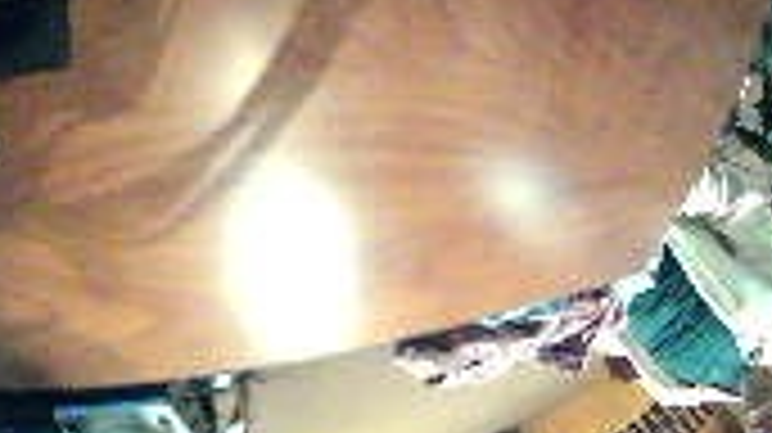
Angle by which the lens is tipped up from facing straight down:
40°
